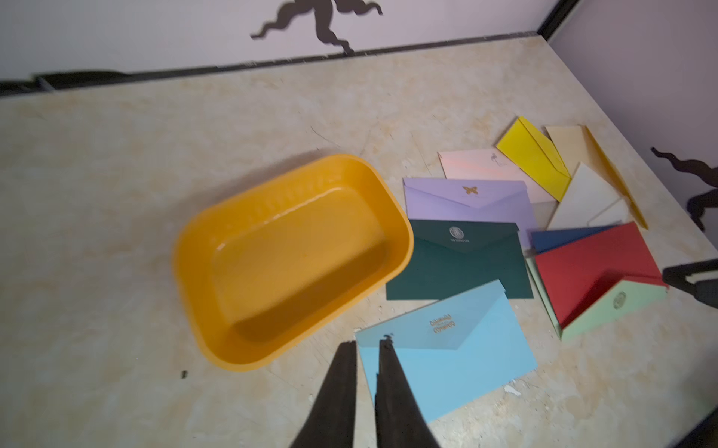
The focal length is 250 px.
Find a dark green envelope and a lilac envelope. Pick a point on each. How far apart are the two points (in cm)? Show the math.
Dark green envelope: at (467, 254), depth ≈ 37.7 cm
Lilac envelope: at (442, 199), depth ≈ 40.6 cm
Offset in the image plane ≈ 8.3 cm
Depth offset = 40.6 − 37.7 = 2.9 cm
Distance = √(offset in the image plane² + depth offset²) = √(8.3² + 2.9²) = 8.8 cm
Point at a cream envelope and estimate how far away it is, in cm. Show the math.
Pixel: (592, 206)
Edge pixels: (564, 195), (619, 223)
Size in pixels = √((619 − 564)² + (223 − 195)²) = 62 px
Actual size ≈ 10.7 cm
Distance = focal length × actual size ÷ size in pixels = 250 × 10.7 ÷ 62 = 43.1 cm
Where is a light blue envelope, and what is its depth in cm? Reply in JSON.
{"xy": [462, 349], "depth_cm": 32.5}
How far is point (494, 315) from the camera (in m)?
0.348
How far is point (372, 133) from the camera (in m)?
0.435
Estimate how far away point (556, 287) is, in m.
0.368
